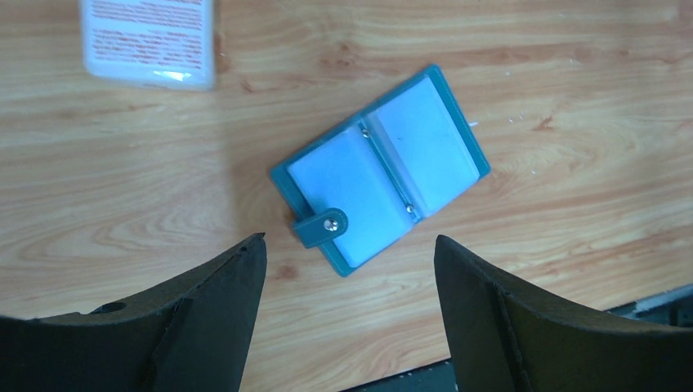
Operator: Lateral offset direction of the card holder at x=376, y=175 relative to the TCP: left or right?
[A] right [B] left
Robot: A
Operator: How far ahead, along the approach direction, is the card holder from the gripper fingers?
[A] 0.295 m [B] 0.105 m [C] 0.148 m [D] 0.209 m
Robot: B
